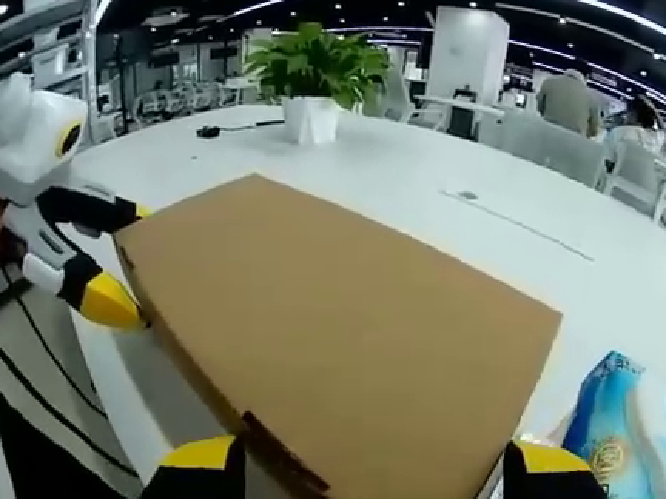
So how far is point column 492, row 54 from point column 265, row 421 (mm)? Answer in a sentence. A straight line from point column 492, row 54 to point column 265, row 421 would be 5754 mm long.
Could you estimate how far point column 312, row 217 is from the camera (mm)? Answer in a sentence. Point column 312, row 217 lies at roughly 224 mm from the camera.
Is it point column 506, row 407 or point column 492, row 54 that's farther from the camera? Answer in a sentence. For point column 506, row 407 versus point column 492, row 54, the deeper object is point column 492, row 54.
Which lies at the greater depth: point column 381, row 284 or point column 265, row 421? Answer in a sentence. Ranking point column 381, row 284 and point column 265, row 421 by depth, the farther comes out as point column 381, row 284.
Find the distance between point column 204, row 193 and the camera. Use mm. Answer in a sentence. Relative to the camera, point column 204, row 193 sits at a depth of 267 mm.
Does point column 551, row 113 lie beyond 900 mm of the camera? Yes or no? Yes
